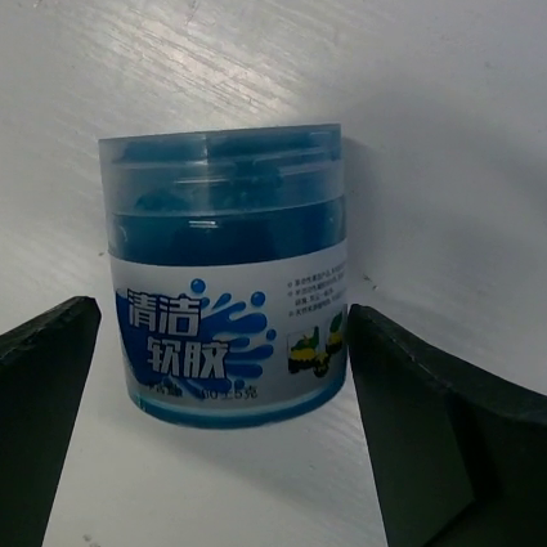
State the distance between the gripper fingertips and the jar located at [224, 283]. 4.0 centimeters
